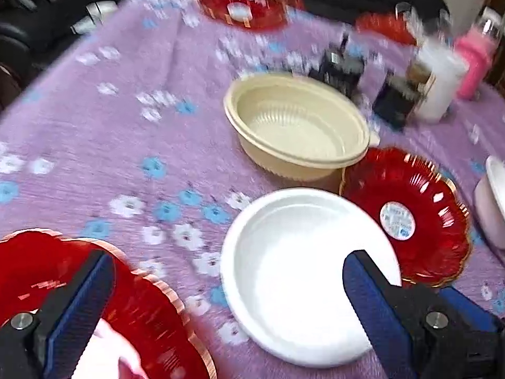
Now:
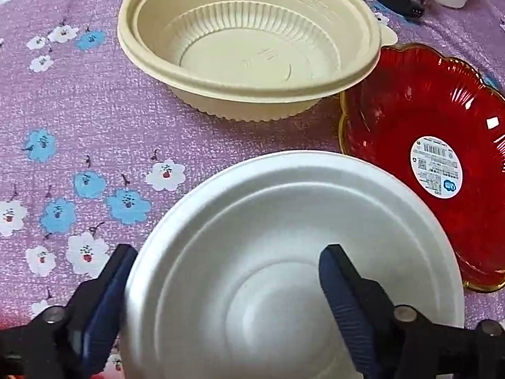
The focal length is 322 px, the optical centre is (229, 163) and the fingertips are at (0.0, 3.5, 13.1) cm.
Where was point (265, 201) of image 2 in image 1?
[296, 212]
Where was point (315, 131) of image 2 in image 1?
[326, 188]
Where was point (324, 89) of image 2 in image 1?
[334, 163]
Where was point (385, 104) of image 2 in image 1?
[367, 180]
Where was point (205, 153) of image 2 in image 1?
[262, 192]
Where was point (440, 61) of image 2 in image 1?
[406, 158]
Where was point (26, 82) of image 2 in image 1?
[140, 123]
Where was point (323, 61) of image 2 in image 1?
[334, 149]
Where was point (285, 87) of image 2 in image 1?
[312, 158]
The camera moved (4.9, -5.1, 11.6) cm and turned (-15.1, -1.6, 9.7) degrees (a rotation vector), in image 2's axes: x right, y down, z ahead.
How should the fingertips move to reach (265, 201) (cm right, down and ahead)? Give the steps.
Match in image 1: (296, 212)
Lens distortion: small
With the camera's turn undone = (296, 212) rotated by (15.1, 1.6, -9.7) degrees = (306, 114)
Parallax in y = 114 - 201 = -87 px
Pixels from centre = 114 - 163 = -49 px
Depth = (focal length × move down - pixels from centre × move ahead) / parallax = (322 × (-5.1) - (-49) × 11.6) / (-87) = (-1642.2 - (-568.4)) / (-87) = -1073.8 / (-87) = 12.3 cm
Right of the camera = (x - centre x) × depth / focal length = (265 - 229) × 12.3 / 322 = 1.4 cm
Down from the camera = (y - centre y) × depth / focal length = (201 - 163) × 12.3 / 322 = 1.5 cm
From the fingertips = (right, down, depth) - fingertips = (1.4, 1.5, 12.3) - (0.0, 3.5, 13.1) = (1.4, -2.0, -0.8) cm
Would the fingertips close on that exact spot? no
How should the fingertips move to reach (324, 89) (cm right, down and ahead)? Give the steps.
Match in image 1: (334, 163)
Lens distortion: small
With the camera's turn undone = (334, 163) rotated by (15.1, 1.6, -9.7) degrees = (340, 56)
Parallax in y = 56 - 89 = -33 px
Pixels from centre = 56 - 163 = -107 px
Depth = (focal length × move down - pixels from centre × move ahead) / parallax = (322 × (-5.1) - (-107) × 11.6) / (-33) = (-1642.2 - (-1241.2)) / (-33) = -401 / (-33) = 12.2 cm
Right of the camera ≈ 3.8 cm
Down from the camera ≈ -2.9 cm
From the fingertips = (right, down, depth) - fingertips = (3.8, -2.9, 12.2) - (0.0, 3.5, 13.1) = (3.8, -6.4, -0.9) cm
Would the fingertips close on that exact spot? no
